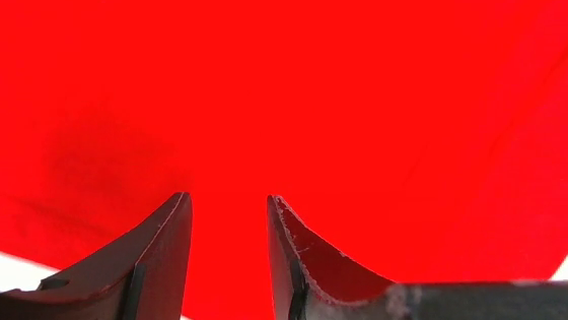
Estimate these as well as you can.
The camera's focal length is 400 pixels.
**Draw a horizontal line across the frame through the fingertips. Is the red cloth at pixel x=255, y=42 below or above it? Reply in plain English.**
The red cloth at pixel x=255, y=42 appears above the fingertips in the frame.

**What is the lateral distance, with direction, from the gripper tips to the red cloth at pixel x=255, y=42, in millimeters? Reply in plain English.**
The side offset from the fingertips to the red cloth at pixel x=255, y=42 works out to 11 millimeters to the right.

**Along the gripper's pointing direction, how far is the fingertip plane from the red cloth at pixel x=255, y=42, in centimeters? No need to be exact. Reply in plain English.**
Along the tool axis, the red cloth at pixel x=255, y=42 sits beyond the tool tip by 7 centimeters.

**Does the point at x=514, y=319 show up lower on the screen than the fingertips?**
Yes.

